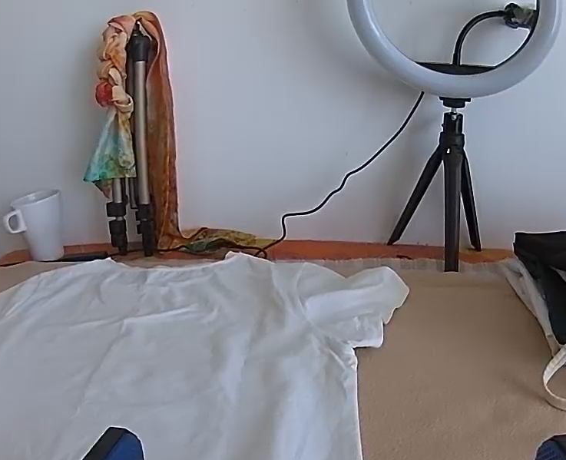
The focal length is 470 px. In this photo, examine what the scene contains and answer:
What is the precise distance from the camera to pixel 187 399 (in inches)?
13.26

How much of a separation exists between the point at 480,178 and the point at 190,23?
1.487 feet

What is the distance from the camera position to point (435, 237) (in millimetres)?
657

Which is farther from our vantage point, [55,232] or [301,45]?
[55,232]

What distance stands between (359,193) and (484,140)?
0.626 feet

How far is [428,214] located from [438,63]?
8.57 inches

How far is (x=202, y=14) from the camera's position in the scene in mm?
595

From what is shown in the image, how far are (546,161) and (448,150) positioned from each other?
170 mm

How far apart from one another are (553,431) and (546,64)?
0.498 m

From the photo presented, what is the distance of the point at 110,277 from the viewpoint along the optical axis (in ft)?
1.820

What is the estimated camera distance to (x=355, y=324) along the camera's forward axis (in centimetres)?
41.2

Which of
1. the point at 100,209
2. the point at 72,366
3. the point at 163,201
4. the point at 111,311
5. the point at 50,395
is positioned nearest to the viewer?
the point at 50,395

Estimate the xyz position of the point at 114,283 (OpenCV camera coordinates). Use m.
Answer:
(-0.200, 0.058, 0.537)

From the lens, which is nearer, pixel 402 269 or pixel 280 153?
pixel 402 269

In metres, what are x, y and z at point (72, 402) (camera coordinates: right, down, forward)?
(-0.172, 0.130, 0.336)

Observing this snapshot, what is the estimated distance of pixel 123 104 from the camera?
22.59 inches

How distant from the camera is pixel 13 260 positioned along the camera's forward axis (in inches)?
27.22

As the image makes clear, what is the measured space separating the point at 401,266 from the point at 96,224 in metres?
0.470

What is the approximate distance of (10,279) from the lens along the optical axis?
591 millimetres

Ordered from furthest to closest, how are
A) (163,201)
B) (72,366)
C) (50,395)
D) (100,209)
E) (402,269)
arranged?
(100,209)
(163,201)
(402,269)
(72,366)
(50,395)

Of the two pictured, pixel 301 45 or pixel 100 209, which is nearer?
pixel 301 45

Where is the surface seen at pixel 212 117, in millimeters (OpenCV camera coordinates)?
(-99, -156, 641)

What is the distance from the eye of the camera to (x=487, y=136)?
60.1 centimetres
